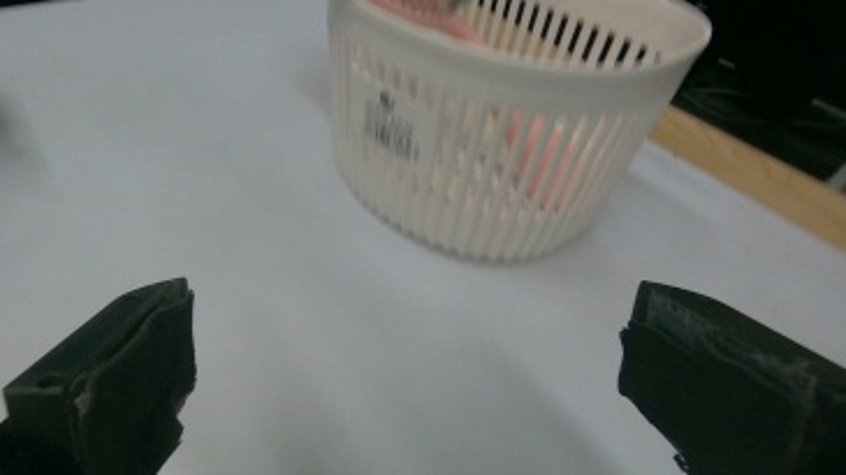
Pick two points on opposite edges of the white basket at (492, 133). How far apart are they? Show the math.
True size ≈ 13.7 cm
Edge pixels: (334, 129), (647, 129)
Apparent size = 647 − 334 = 313 px
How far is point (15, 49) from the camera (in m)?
0.351
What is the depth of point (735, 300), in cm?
23.7
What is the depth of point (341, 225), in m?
0.254
